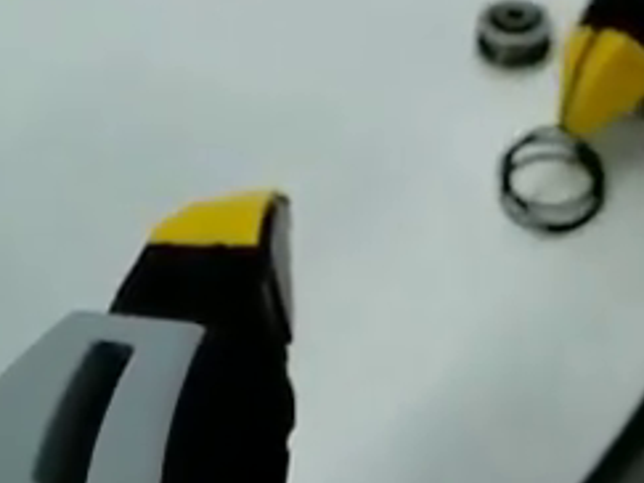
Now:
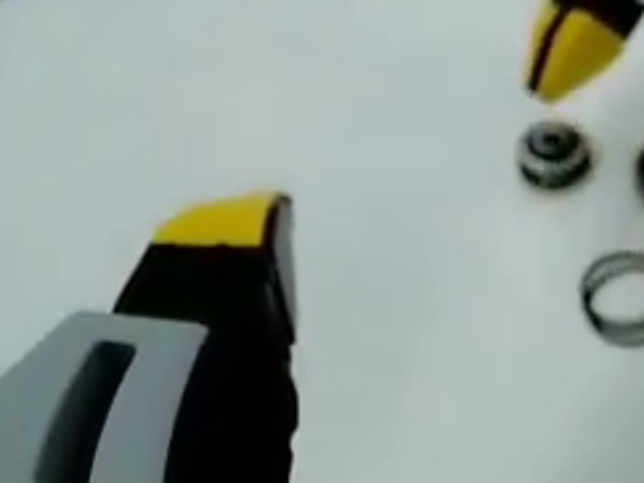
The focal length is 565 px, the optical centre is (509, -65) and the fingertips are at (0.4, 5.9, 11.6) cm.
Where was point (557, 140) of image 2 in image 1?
[520, 16]
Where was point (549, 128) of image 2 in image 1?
[515, 4]
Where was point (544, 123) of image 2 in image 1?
[511, 0]
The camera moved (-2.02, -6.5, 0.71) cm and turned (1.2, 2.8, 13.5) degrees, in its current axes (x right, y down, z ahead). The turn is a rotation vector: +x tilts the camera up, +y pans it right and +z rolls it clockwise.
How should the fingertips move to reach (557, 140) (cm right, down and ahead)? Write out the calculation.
Match in image 1: (520, 16)
Lens distortion: too large to triangulate
Estimated depth ≈ 30.1 cm
Right of the camera ≈ 2.7 cm
Down from the camera ≈ 11.5 cm
From the fingertips = (right, down, depth) − fingertips = (2.7, 11.5, 30.1) − (0.4, 5.9, 11.6) = (2.3, 5.6, 18.5) cm
Between the fingers? no
